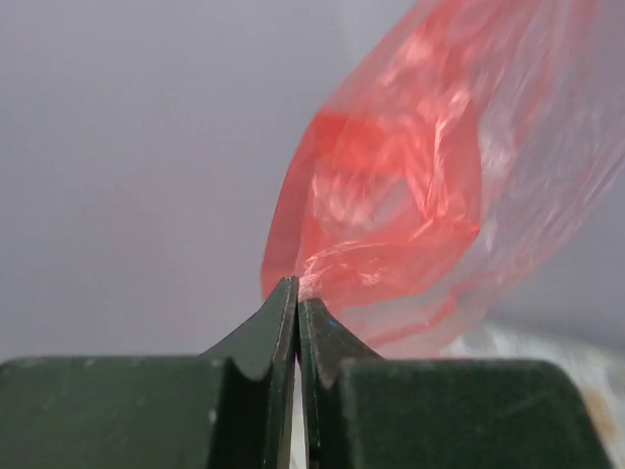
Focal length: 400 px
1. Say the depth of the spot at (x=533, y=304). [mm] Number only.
674
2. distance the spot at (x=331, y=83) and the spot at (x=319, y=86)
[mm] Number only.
29
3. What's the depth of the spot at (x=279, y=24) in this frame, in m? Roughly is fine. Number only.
0.53
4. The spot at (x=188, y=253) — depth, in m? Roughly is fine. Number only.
0.46
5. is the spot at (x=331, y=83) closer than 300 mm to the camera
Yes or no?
No
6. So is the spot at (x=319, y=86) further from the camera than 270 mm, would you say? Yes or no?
Yes
